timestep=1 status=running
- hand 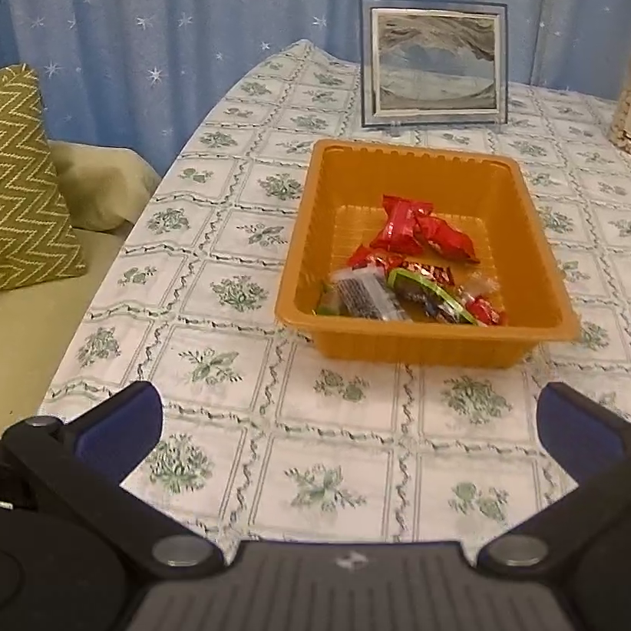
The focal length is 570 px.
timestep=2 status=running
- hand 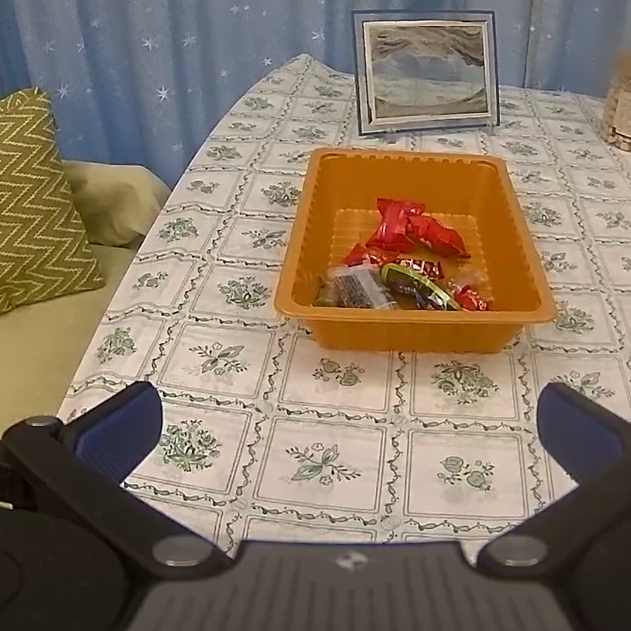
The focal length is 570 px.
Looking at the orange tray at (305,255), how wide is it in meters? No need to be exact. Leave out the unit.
0.21
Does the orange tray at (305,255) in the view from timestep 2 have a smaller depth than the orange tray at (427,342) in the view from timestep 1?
no
